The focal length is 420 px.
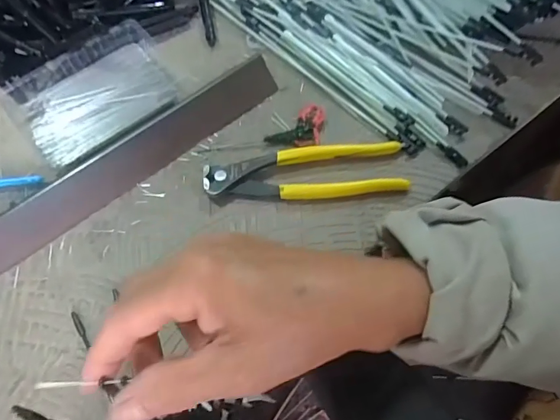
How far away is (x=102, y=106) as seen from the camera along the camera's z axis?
1.265ft

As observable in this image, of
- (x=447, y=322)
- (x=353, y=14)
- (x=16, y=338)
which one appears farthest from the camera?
(x=353, y=14)

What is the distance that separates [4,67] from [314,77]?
0.939 ft

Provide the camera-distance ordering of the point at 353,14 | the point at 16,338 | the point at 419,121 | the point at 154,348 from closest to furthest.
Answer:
the point at 154,348, the point at 16,338, the point at 419,121, the point at 353,14

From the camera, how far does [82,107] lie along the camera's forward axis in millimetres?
386

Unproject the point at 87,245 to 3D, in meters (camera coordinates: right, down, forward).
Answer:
(-0.152, 0.028, 0.336)

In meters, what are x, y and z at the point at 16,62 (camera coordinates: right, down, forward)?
(-0.242, -0.136, 0.392)

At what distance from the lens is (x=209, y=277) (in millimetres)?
163

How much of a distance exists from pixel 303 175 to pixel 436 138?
4.79 inches

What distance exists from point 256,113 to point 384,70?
0.411ft

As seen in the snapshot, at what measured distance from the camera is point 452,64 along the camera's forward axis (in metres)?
0.387

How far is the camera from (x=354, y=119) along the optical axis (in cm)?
38.2

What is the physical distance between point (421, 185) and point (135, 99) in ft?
0.872

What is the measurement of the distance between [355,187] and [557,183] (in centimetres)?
50.1

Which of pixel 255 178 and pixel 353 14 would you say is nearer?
pixel 255 178

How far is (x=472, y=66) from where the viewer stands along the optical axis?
373 millimetres

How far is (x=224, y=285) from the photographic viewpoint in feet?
0.528

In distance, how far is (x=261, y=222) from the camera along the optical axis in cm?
34.1

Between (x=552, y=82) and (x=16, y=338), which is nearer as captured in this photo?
(x=16, y=338)

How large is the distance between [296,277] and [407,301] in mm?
48

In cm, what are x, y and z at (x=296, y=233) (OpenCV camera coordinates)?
(1.3, 1.9, 33.7)

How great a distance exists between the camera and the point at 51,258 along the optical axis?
33.3cm

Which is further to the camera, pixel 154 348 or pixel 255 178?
pixel 255 178
